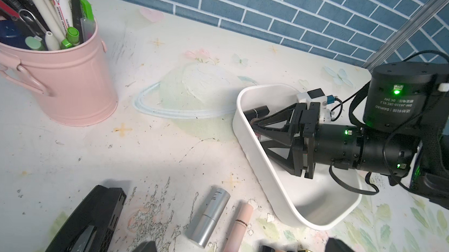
claw alignment to the pale pink gloss tube @ (230, 251) (cm; use signs: + is right and up)	[-1.3, -14.6]
end effector approach offset of the pale pink gloss tube @ (230, 251) (cm)	9.3
